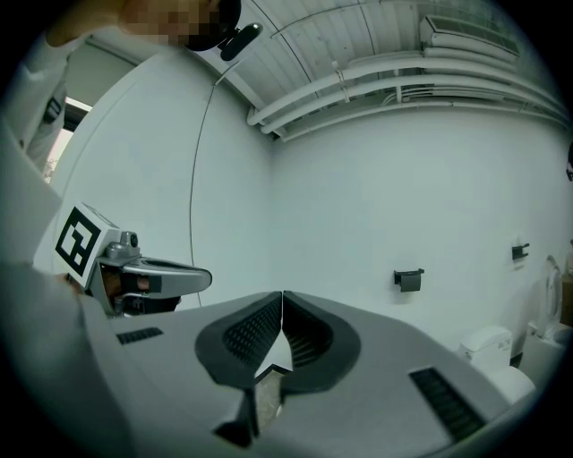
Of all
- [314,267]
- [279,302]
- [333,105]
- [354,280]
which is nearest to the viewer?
[279,302]

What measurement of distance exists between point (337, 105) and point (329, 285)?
1959 millimetres

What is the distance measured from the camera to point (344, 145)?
1.102 metres

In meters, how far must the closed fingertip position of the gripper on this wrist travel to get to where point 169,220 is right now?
0.773

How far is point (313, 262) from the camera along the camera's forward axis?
1065 mm

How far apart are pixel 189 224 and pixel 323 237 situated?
3.104 feet

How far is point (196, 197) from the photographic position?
0.732m

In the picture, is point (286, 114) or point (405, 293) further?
point (286, 114)

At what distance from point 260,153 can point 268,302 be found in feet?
5.077

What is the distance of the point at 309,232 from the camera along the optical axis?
3.732ft

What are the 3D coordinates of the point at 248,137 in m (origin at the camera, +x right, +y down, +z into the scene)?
(-0.381, -0.907, 1.204)

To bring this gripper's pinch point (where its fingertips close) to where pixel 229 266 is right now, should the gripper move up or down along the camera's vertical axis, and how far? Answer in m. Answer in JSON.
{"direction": "down", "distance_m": 0.229}

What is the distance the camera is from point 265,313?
0.080 metres

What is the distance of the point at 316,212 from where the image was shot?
1.136m

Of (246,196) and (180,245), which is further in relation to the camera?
(246,196)

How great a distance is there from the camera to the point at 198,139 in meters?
0.740

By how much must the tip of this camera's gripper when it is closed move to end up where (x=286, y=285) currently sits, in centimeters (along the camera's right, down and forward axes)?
(1.6, 48.3, 104.4)

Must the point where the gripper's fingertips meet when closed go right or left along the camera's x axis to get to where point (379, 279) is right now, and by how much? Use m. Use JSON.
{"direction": "right", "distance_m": 0.650}

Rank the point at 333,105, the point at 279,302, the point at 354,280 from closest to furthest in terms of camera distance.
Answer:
the point at 279,302 < the point at 354,280 < the point at 333,105

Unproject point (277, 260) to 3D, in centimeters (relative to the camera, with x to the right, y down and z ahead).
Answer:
(-7.5, 32.8, 124.9)

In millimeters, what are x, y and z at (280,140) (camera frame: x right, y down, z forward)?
(-67, -1095, 1559)

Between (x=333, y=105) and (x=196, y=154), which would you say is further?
(x=333, y=105)

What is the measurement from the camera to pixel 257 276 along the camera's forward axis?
43.44 inches

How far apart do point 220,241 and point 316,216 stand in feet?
2.549

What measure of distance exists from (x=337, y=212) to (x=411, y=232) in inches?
22.09

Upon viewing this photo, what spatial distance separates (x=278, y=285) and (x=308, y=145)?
146.7cm

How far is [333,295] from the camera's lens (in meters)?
0.928
